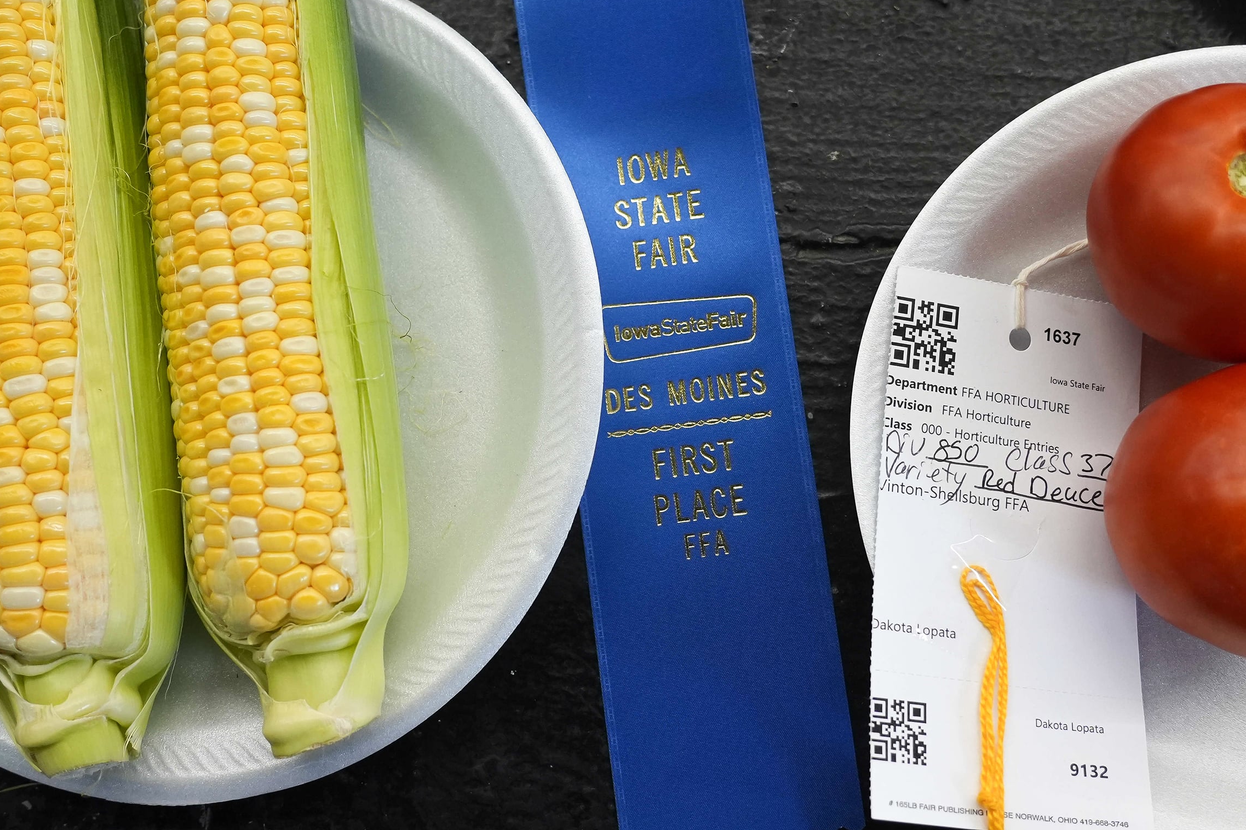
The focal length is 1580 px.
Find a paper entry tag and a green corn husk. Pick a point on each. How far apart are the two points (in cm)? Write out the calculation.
Paper entry tag: at (1040, 548), depth ≈ 38.9 cm
Green corn husk: at (104, 311), depth ≈ 38.1 cm
Offset in the image plane ≈ 23.6 cm
Depth offset = 38.9 − 38.1 = 0.8 cm
Straight-line distance = √(offset in the image plane² + depth offset²) = √(23.6² + 0.8²) = 23.6 cm
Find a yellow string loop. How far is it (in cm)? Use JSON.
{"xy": [993, 719], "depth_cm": 37.4}
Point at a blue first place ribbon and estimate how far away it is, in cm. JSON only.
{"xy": [682, 374], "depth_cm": 41.8}
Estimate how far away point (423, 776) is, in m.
0.413
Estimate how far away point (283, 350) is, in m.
0.371
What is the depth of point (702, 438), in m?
0.416
